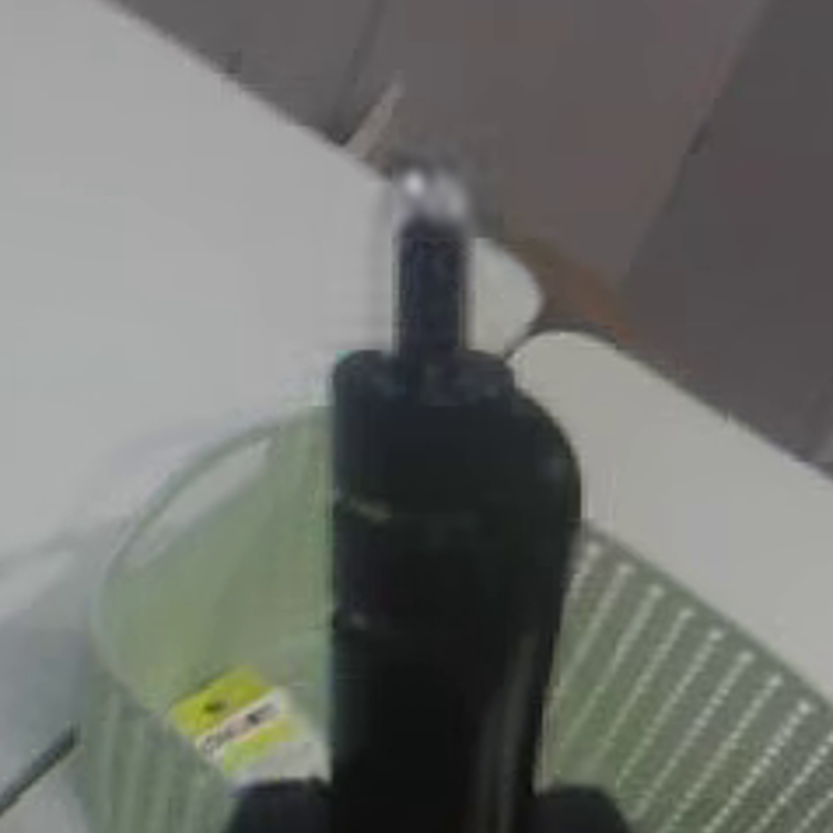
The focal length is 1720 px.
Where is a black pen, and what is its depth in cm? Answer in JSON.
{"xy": [442, 593], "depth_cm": 10.4}
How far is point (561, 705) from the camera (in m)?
0.567
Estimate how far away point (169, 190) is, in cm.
76.4
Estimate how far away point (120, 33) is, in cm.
84.7
